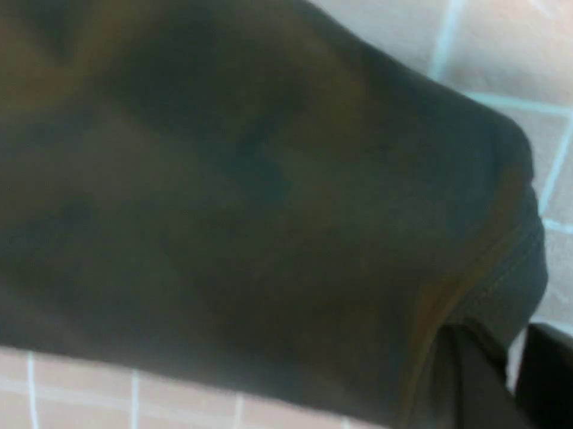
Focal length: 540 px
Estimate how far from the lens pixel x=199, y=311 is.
19.9 centimetres.
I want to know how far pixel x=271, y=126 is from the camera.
17.5 centimetres.
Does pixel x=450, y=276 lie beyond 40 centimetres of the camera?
No.
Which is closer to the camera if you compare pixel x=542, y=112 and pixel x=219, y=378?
Pixel x=542, y=112.
